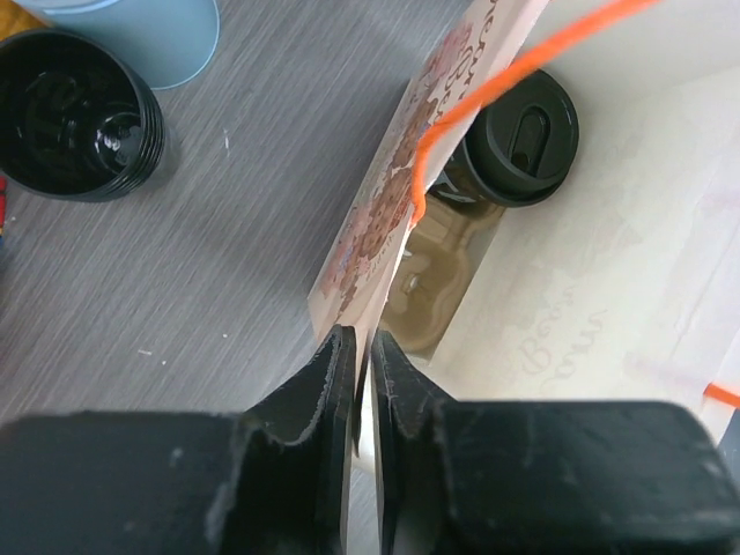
Tell me which of the point at (43,128) and the point at (368,24) sits nearer to the lens. the point at (43,128)
What's the depth to the point at (509,117)? Don't use digits. twenty-eight centimetres
Estimate the camera's range to the point at (175,310). Don't use digits. thirty-eight centimetres
